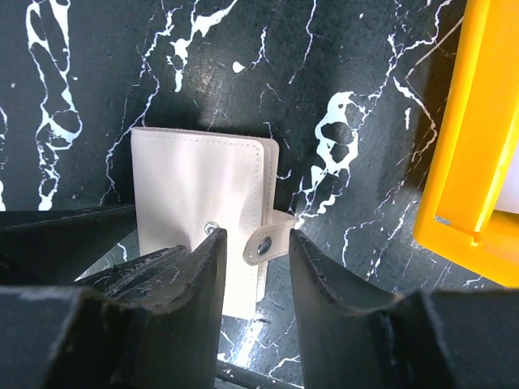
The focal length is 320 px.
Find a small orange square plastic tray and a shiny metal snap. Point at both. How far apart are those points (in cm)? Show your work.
Small orange square plastic tray: pixel (458, 224), depth ≈ 13.6 cm
Shiny metal snap: pixel (265, 245), depth ≈ 15.8 cm
Offset across the image ≈ 8.4 cm
Depth offset = 15.8 - 13.6 = 2.2 cm
Straight-line distance = √(offset across the image² + depth offset²) = √(8.4² + 2.2²) = 8.7 cm
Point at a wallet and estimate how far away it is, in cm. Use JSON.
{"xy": [200, 182], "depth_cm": 16.4}
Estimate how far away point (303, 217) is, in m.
0.19
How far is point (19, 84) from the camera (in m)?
0.18
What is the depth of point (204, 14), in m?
0.16
